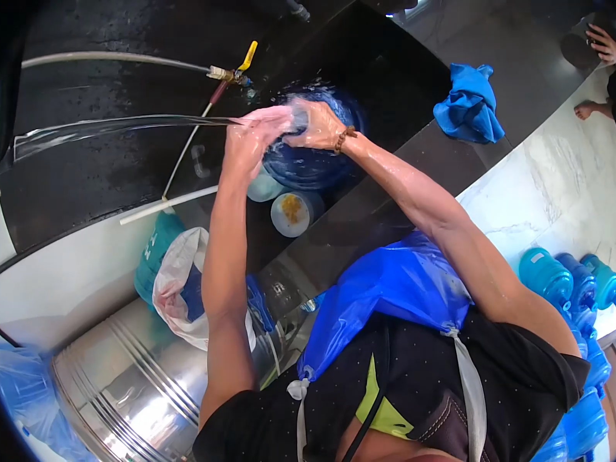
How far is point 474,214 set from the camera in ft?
3.65

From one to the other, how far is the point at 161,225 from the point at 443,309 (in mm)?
902

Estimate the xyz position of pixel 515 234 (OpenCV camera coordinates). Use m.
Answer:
(1.211, 0.014, 0.988)

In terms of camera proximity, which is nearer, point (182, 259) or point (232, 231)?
point (232, 231)

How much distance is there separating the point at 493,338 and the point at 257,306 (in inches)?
25.10

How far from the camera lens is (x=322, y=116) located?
1.241ft

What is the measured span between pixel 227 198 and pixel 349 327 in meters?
0.24

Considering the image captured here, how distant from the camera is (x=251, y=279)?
661 mm

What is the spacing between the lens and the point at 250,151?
309 mm

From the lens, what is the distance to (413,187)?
0.32m

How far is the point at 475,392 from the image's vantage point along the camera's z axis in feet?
0.37

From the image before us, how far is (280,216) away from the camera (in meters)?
0.87

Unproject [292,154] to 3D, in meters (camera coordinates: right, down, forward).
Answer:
(-0.030, -0.142, 0.426)

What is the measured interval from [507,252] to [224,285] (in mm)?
1494

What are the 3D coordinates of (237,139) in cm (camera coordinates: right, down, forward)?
(-10.1, -13.0, 30.8)

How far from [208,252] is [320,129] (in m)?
0.28

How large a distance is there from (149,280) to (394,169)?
0.92 m

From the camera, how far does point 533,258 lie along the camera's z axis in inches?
35.17

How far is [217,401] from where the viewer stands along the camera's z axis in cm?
20.8
